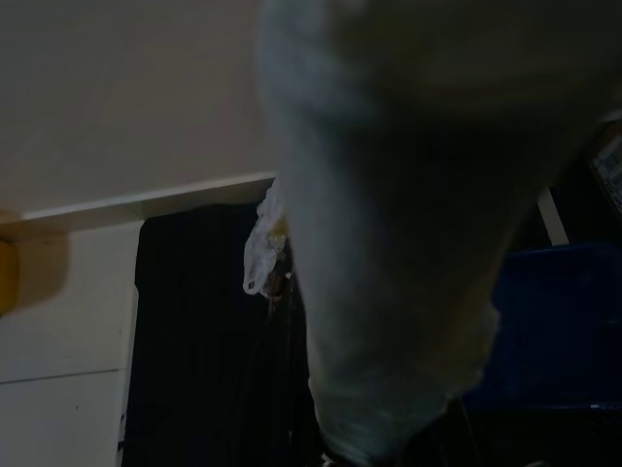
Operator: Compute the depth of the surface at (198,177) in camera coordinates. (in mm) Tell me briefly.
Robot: Maybe 782 mm.
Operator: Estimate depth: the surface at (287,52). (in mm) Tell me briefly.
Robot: Roughly 40 mm.
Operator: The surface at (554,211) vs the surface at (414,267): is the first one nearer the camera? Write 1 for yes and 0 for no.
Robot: 0
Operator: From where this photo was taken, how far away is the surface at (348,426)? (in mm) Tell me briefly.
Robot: 65 mm, roughly.
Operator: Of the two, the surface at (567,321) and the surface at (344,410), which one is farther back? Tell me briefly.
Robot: Looks like the surface at (567,321).
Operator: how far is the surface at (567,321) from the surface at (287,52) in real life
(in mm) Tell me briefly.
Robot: Around 901 mm, point to point.
